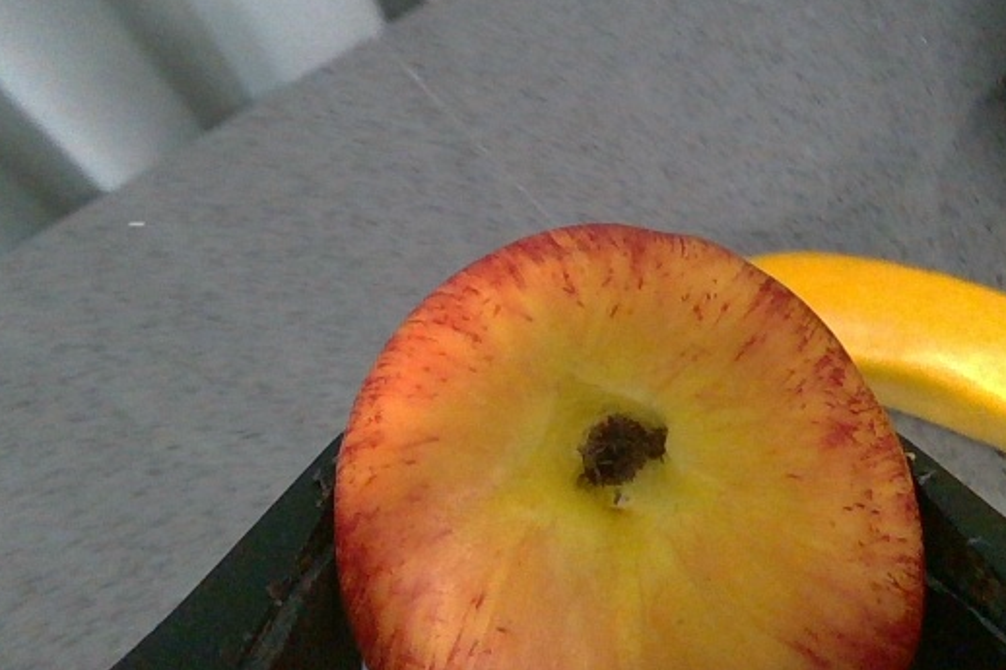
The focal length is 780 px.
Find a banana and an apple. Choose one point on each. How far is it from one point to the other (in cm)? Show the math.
Banana: pixel (973, 360), depth ≈ 19.7 cm
Apple: pixel (624, 502), depth ≈ 7.2 cm
Offset across the image ≈ 10.5 cm
Depth offset = 19.7 - 7.2 = 12.5 cm
Straight-line distance = √(offset across the image² + depth offset²) = √(10.5² + 12.5²) = 16.3 cm
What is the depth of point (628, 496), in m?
0.072
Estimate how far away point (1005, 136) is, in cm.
27.6
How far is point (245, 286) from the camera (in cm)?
30.0
